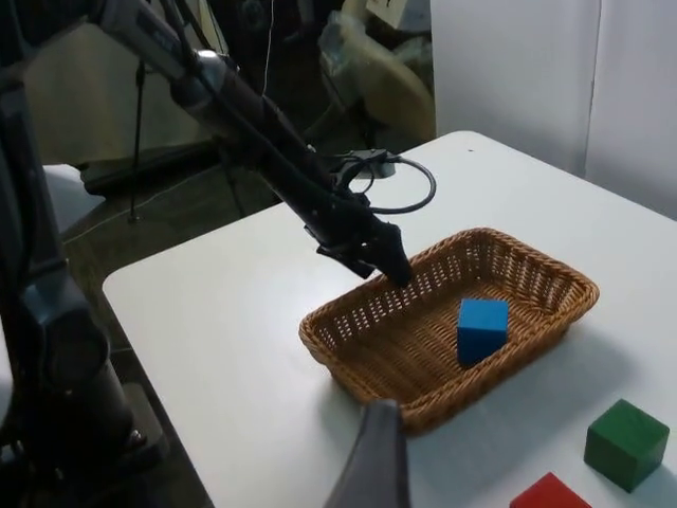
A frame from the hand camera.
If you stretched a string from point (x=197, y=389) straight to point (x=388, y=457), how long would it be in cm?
~68.3 cm
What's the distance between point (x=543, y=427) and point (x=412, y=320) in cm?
~20.3 cm
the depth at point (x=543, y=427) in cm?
64.7 cm, roughly.
